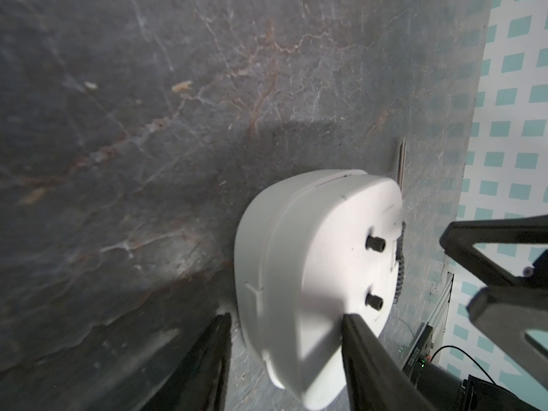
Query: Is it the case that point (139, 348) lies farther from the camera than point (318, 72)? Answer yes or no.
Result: No
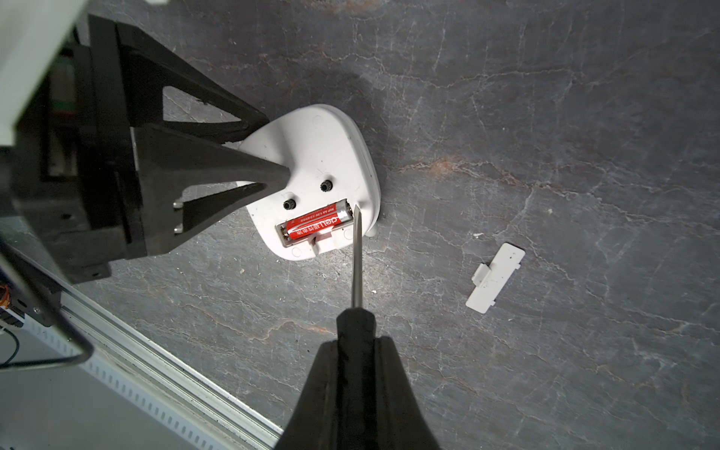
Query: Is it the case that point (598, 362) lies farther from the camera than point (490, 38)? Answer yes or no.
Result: Yes
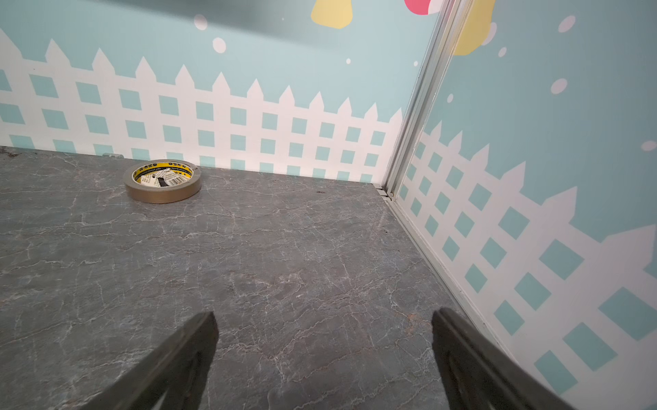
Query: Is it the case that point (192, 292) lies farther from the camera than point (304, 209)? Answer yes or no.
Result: No
